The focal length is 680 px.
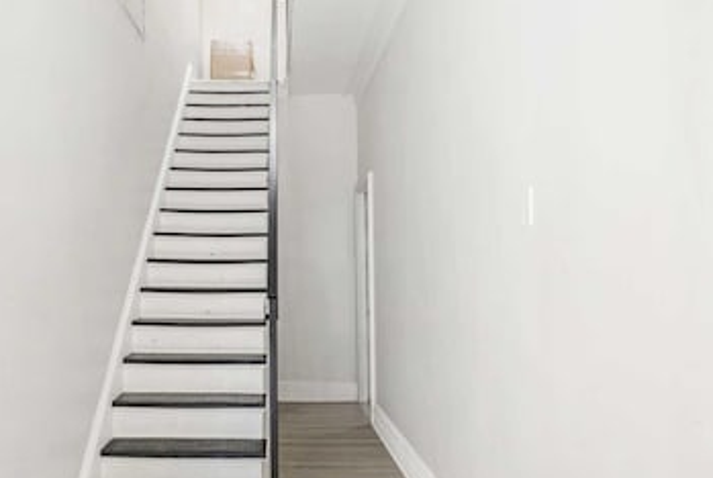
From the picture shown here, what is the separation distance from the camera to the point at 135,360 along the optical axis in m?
3.21

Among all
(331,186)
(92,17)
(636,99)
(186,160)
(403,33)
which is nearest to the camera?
(636,99)

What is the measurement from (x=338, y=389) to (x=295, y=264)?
3.78 ft

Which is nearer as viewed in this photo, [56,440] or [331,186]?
[56,440]

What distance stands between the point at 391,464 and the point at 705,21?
3127mm

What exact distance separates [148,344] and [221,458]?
0.98 metres

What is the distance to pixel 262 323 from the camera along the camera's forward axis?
143 inches

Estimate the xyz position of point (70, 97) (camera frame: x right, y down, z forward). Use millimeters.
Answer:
(-1073, -530, 2458)

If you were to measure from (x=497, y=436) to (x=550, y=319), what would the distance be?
1.89ft

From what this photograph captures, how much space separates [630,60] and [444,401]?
1779 mm

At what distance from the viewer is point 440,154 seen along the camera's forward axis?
295 centimetres

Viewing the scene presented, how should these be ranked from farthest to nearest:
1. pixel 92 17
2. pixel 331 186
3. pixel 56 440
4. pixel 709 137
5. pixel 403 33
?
pixel 331 186 → pixel 403 33 → pixel 92 17 → pixel 56 440 → pixel 709 137

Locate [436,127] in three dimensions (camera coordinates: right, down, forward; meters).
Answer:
(0.33, -0.48, 3.04)

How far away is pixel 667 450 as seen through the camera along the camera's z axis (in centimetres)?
123

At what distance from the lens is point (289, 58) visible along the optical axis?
16.9 ft

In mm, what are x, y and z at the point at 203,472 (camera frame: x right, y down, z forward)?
(-660, 1006, 2779)

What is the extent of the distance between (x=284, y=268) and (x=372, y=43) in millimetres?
2110

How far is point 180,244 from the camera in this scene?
4.25 m

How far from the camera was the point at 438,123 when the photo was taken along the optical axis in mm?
3005

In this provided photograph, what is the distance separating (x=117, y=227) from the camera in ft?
10.8

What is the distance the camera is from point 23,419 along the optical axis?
1904 mm

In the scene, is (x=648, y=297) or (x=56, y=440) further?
(x=56, y=440)

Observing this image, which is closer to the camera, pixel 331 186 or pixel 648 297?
pixel 648 297
